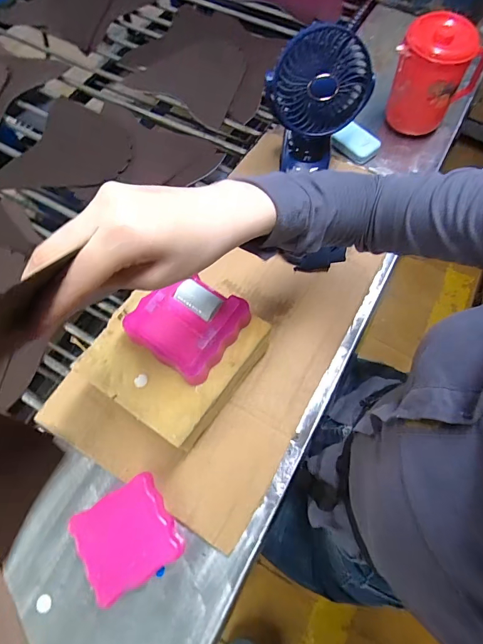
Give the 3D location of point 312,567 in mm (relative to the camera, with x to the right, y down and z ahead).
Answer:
(105, 360, 549)

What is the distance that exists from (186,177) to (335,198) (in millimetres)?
454

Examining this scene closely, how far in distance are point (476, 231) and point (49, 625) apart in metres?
0.600

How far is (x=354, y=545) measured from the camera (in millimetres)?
433

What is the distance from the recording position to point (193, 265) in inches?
9.21

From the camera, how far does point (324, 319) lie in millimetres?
555

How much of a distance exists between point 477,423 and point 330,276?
36.1cm

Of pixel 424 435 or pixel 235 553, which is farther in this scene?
pixel 235 553

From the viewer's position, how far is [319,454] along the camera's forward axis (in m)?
0.514

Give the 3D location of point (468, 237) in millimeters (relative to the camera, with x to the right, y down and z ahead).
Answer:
(195, -73, 305)

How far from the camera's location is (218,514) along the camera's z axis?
0.464 metres

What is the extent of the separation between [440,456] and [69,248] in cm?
26.3

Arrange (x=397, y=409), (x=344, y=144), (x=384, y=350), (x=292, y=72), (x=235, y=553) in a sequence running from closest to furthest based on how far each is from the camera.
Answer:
(x=397, y=409), (x=235, y=553), (x=292, y=72), (x=344, y=144), (x=384, y=350)

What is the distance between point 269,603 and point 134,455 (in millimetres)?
808

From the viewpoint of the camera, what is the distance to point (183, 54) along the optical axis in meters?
0.812

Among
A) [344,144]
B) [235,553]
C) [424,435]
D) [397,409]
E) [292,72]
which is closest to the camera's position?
[424,435]

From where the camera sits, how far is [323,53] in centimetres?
47.0

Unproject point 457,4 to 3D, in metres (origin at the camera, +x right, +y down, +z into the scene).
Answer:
(0.467, -0.687, 0.748)

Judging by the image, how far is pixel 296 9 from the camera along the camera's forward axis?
1.105m

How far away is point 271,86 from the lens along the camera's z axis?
50.6 centimetres

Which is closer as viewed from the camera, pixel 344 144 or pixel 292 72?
pixel 292 72

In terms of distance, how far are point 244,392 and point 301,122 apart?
1.342 feet

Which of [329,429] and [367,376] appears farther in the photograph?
[367,376]
